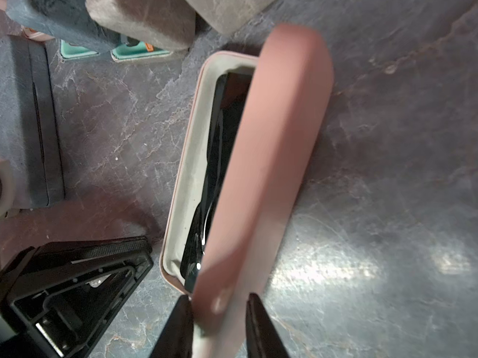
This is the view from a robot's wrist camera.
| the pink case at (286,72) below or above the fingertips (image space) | above |
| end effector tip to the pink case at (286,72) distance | 8 centimeters |
